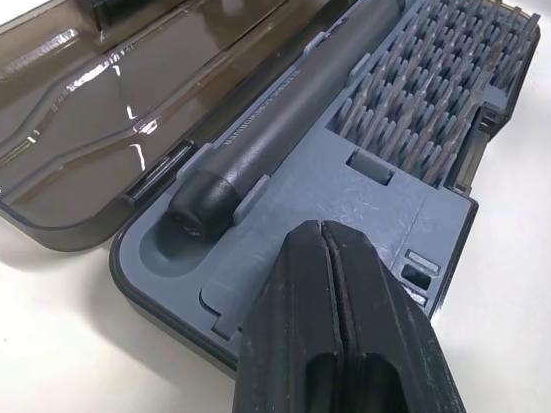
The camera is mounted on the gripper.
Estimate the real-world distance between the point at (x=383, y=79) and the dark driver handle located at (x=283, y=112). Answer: My estimate is 1.8 in.
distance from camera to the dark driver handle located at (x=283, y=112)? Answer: The dark driver handle located at (x=283, y=112) sits about 4.6 in away.
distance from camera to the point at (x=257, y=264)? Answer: 3.8 in or so.
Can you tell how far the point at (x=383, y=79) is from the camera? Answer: About 5.4 in.
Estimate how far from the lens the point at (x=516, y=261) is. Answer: The point at (x=516, y=261) sits about 5.1 in away.
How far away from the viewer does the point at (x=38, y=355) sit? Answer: Approximately 3.9 in.
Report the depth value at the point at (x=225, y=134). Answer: Roughly 4.6 in.
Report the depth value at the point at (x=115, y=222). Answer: Approximately 4.4 in.
